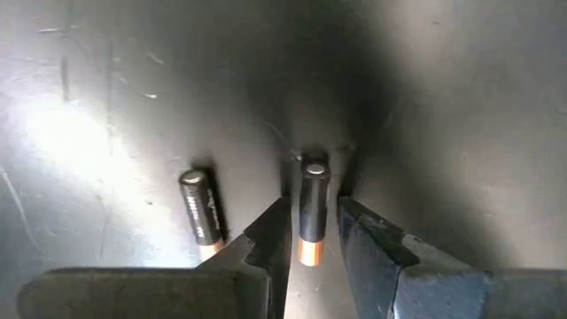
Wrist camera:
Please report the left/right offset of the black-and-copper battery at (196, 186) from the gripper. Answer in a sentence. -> It's 40 mm left.
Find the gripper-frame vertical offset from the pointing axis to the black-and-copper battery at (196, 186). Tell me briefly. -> Just 15 mm up.
